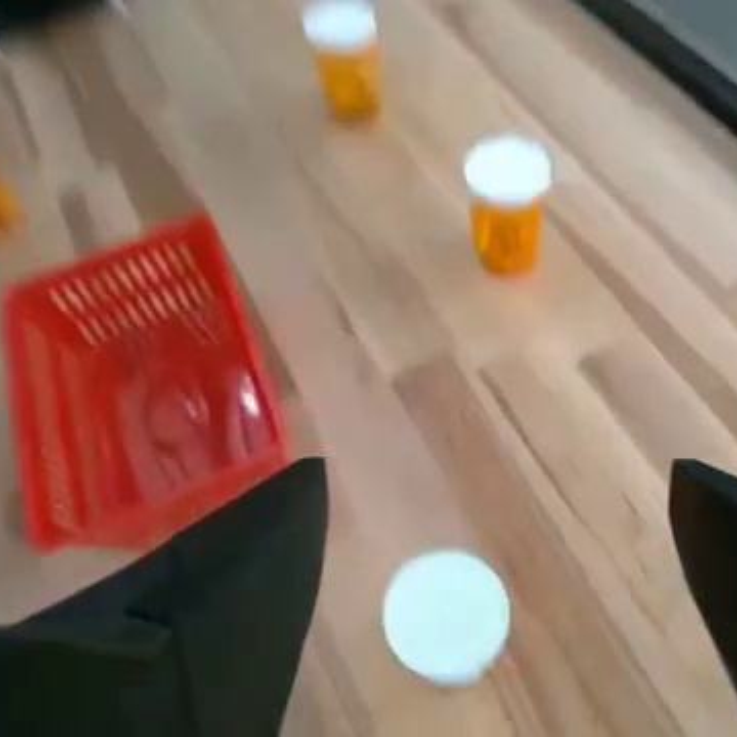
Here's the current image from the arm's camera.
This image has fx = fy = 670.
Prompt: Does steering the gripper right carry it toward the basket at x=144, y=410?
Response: Nope

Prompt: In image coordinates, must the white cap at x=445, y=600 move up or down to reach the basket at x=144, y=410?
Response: up

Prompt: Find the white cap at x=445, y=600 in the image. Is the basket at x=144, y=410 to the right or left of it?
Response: left

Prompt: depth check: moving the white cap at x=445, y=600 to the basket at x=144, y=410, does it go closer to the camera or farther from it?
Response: farther

